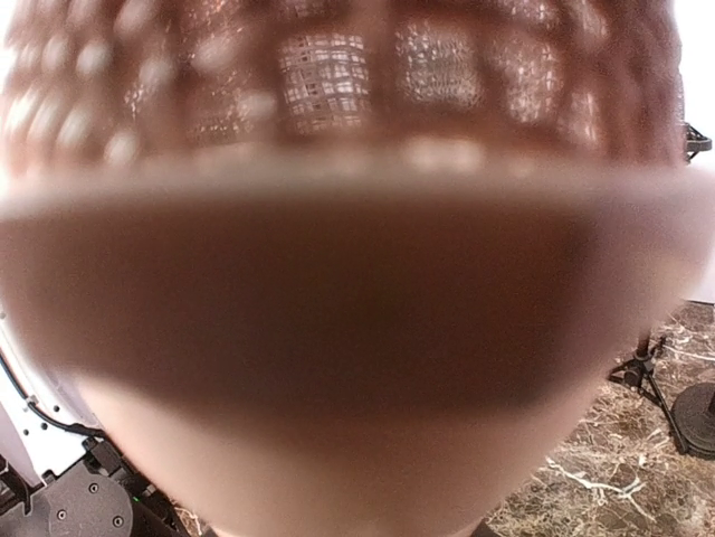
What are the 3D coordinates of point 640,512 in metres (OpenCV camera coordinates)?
(0.291, 0.240, 0.247)

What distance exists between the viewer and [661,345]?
0.41 m

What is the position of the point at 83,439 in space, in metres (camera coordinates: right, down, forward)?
(-0.200, 0.128, 0.224)

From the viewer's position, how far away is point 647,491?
10.28 inches

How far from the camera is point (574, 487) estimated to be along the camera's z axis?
31.0cm

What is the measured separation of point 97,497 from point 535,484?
0.40 metres

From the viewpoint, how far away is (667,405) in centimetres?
33.3

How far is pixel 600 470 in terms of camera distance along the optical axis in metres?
0.31

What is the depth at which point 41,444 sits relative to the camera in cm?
20.4

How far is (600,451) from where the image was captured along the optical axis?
0.33 meters

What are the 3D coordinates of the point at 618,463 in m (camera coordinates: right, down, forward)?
(0.295, 0.211, 0.307)

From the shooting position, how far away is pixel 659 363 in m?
0.39

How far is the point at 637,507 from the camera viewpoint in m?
0.25
